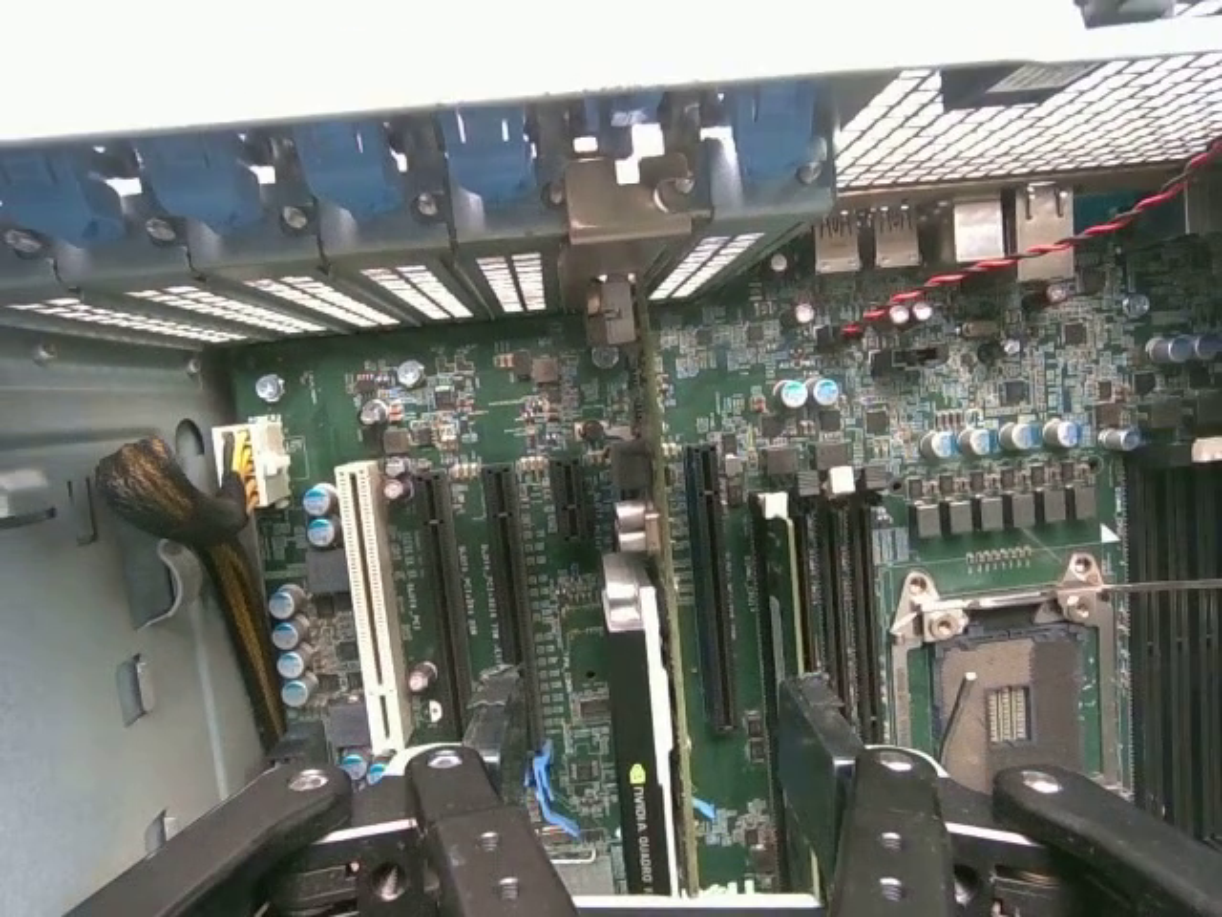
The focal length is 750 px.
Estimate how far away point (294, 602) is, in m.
0.225
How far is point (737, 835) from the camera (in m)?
0.246
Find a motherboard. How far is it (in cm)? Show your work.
Position in the image: (881, 497)
Opposite edges: (274, 642), (1128, 514)
Span in pixels = sqrt((1128 - 274)**2 + (642 - 514)**2) = 864 px
Real span ~ 27.4 cm
Distance = focal length * real span / span in pixels = 750 * 27.4 / 864 = 23.8 cm
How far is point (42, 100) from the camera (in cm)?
7.6
